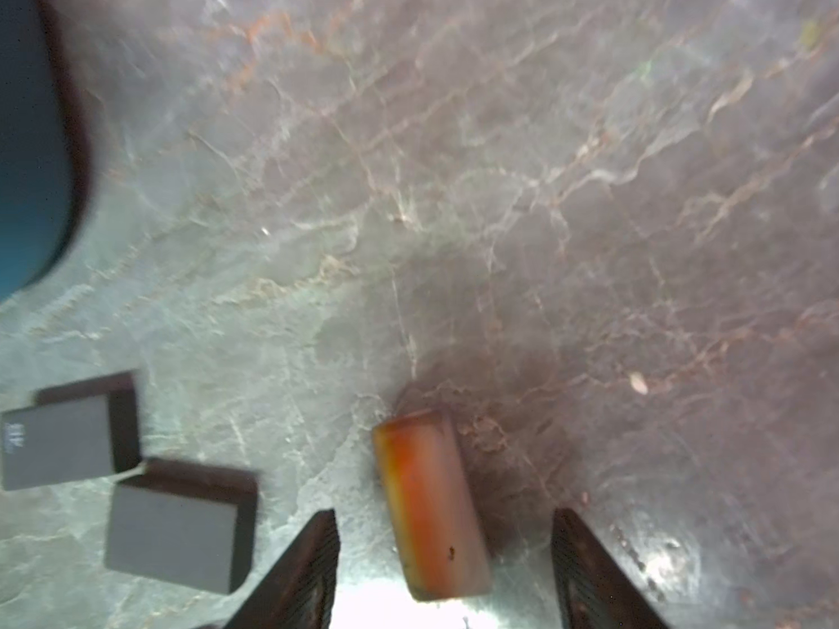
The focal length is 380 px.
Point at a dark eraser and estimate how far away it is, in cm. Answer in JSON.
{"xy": [182, 527], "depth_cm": 11.4}
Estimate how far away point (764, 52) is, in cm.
10.3
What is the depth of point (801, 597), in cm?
9.4
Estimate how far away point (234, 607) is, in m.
0.12
